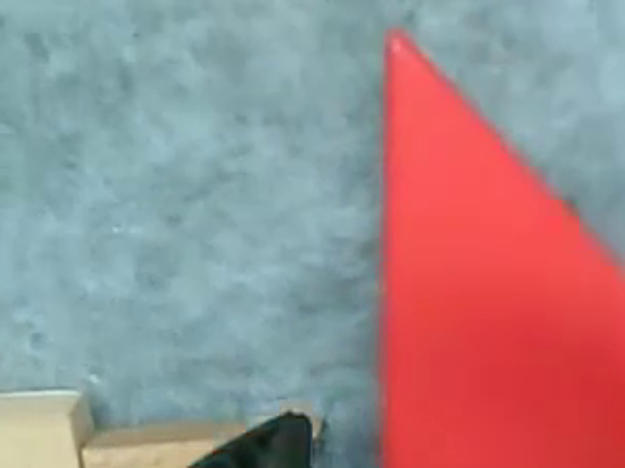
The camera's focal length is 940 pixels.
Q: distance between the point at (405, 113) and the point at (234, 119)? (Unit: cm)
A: Roughly 2.4 centimetres in a straight line.
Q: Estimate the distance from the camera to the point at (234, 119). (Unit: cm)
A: 13.2 centimetres, roughly.
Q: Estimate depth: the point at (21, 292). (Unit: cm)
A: Around 14.2 centimetres.
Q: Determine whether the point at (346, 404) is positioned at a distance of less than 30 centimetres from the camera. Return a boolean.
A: True
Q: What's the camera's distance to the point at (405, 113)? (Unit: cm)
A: 12.4 centimetres.
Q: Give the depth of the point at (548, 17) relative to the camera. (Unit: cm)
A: It's about 12.4 centimetres away.
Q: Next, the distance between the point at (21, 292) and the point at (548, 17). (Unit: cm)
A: My estimate is 8.5 centimetres.
